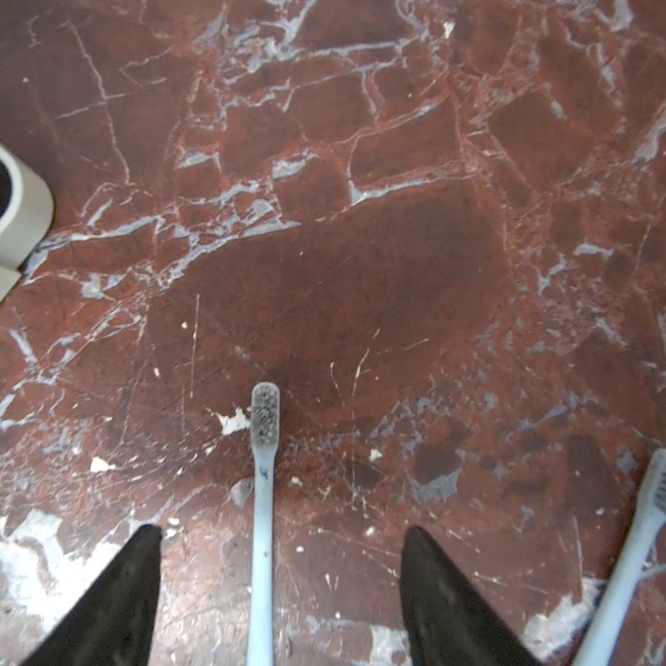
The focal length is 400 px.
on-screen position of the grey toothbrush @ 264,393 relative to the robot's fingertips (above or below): above
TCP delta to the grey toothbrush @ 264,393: left: 0.2in, up: 0.0in and forward: 2.1in
